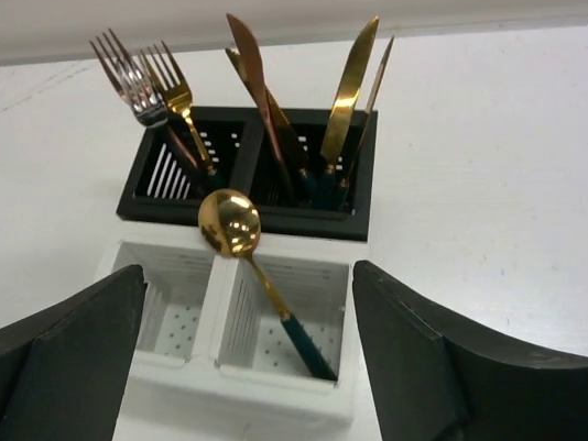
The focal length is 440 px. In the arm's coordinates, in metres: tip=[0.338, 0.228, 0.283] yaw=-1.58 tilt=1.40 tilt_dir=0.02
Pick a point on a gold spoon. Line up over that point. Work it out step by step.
Gold spoon: pixel (228, 218)
Where the gripper would land: (308, 375)
Error right in the image ≈ -0.039 m
Error up in the image ≈ 0.087 m
Image right, in the arm's axes = (cos(yaw), sin(yaw)) = (cos(-1.58), sin(-1.58)) = (-0.009, -1.000)
Image up, in the arm's axes = (-sin(yaw), cos(yaw)) = (1.000, -0.009)
Move = error right × image right + error up × image up = -0.039 × (-0.009, -1.000) + 0.087 × (1.000, -0.009) = (0.087, 0.038) m
New position = tip + move = (0.338, 0.228) + (0.087, 0.038) = (0.425, 0.266) m
Distance to move = √(0.087² + 0.038²) = 0.095 m
Lined up to begin with (within 0.02 m)? 0.095 ≥ 0.02, so no
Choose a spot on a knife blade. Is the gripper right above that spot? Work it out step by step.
Knife blade: pixel (245, 40)
Where the gripper would land: (308, 375)
Error right in the image ≈ -0.018 m
Error up in the image ≈ 0.203 m
Image right, in the arm's axes = (cos(yaw), sin(yaw)) = (cos(-1.58), sin(-1.58)) = (-0.009, -1.000)
Image up, in the arm's axes = (-sin(yaw), cos(yaw)) = (1.000, -0.009)
Move = error right × image right + error up × image up = -0.018 × (-0.009, -1.000) + 0.203 × (1.000, -0.009) = (0.203, 0.016) m
New position = tip + move = (0.338, 0.228) + (0.203, 0.016) = (0.541, 0.244) m
Distance to move = √(0.203² + 0.016²) = 0.204 m
Lined up (within 0.02 m)? 0.204 ≥ 0.02, so no
